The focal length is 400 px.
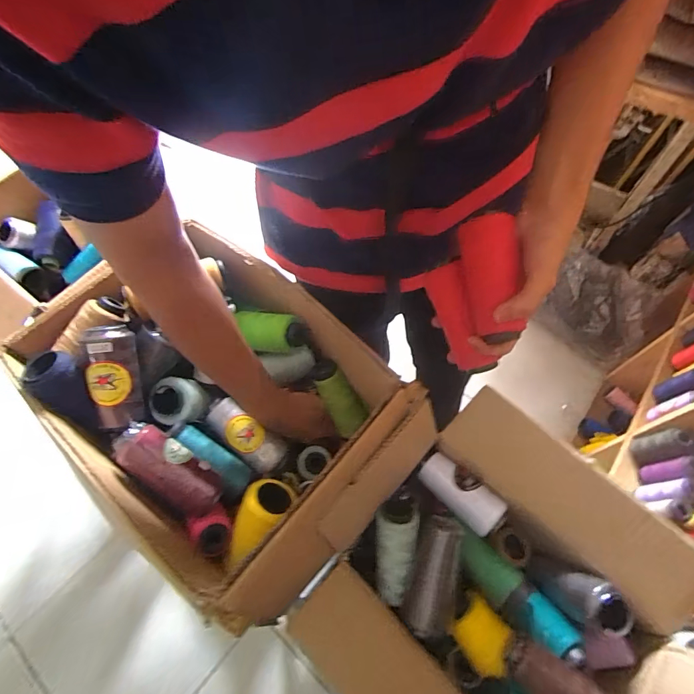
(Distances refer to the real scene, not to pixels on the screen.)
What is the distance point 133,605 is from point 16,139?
1.081 meters

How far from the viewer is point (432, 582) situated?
16.62 inches

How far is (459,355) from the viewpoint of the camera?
39.2 centimetres

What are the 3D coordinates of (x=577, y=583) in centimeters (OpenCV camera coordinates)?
(24.9, 25.6, 43.5)

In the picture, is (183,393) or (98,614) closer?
(183,393)

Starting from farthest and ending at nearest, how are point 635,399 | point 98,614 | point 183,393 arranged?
1. point 635,399
2. point 98,614
3. point 183,393

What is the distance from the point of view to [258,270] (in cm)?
51.4

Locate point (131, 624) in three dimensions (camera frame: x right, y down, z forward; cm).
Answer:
(-49.4, 63.6, 92.4)

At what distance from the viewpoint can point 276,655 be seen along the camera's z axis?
0.890 metres

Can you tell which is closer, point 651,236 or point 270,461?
point 270,461

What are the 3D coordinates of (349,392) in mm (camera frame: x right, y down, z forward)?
(3, 61, 538)

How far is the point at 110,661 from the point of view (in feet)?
2.858

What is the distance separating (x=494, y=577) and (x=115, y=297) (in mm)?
545

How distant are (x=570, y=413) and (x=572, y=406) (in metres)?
0.023

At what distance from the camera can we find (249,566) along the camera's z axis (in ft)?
1.126

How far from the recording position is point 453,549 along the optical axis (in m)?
0.430

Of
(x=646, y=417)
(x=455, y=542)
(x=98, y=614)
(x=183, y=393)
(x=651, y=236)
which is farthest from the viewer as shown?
(x=651, y=236)

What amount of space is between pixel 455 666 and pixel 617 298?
123.4 cm

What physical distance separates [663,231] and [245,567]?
5.320ft

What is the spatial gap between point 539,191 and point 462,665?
0.500 m

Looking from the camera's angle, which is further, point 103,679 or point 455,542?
point 103,679

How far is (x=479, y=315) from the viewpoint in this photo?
0.362 metres

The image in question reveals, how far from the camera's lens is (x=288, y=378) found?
52.0cm
